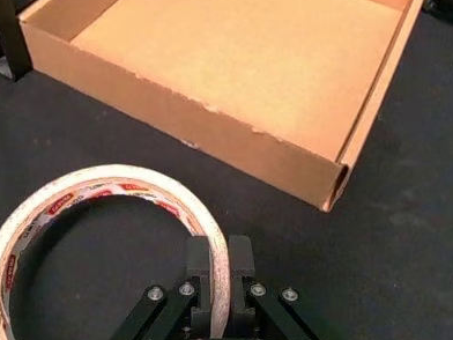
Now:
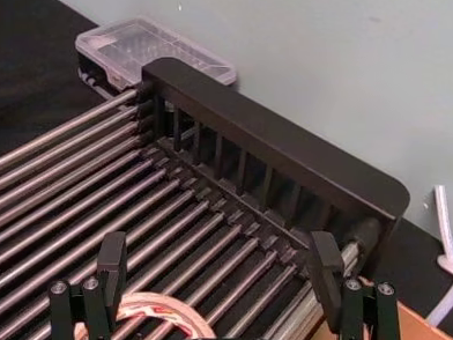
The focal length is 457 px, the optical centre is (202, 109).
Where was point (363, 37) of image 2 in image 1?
out of view
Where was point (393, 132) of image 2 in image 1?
out of view
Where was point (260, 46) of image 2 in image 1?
out of view
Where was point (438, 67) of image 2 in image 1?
out of view
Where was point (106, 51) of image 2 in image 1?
out of view
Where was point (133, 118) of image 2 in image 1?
out of view
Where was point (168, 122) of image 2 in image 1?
out of view
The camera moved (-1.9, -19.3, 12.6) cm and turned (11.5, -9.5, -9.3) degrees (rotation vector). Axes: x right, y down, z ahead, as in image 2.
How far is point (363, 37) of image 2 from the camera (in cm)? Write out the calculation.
Match in image 1: out of view, so can't triangulate
Depth by eye ≈ 33.1 cm
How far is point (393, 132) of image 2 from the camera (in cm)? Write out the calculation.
Match in image 1: out of view, so can't triangulate
Depth by eye ≈ 34.3 cm
